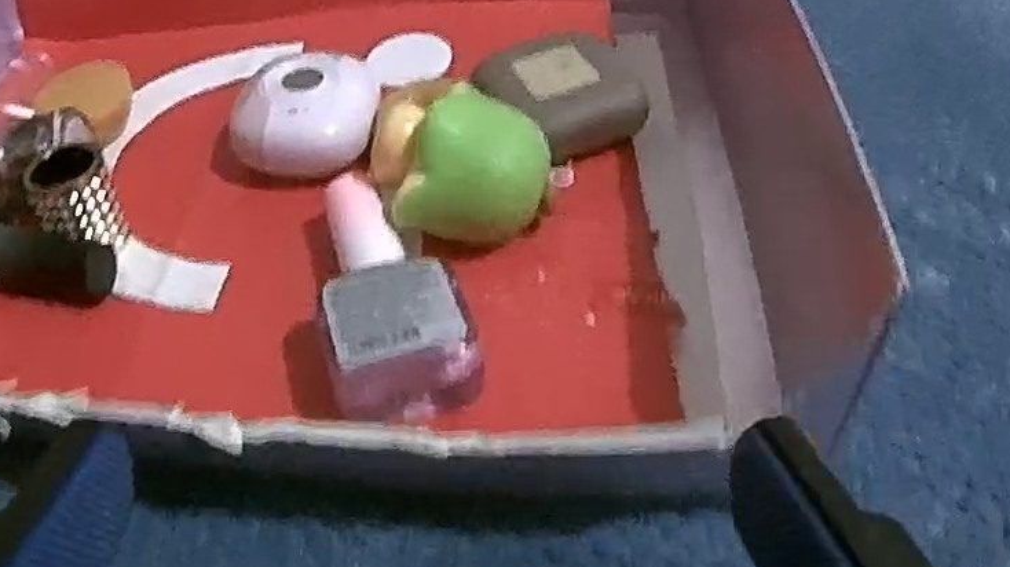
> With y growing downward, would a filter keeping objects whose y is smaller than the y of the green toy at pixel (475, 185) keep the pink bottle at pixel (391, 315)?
no
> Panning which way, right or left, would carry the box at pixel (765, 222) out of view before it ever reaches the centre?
left
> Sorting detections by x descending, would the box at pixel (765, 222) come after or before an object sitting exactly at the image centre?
before
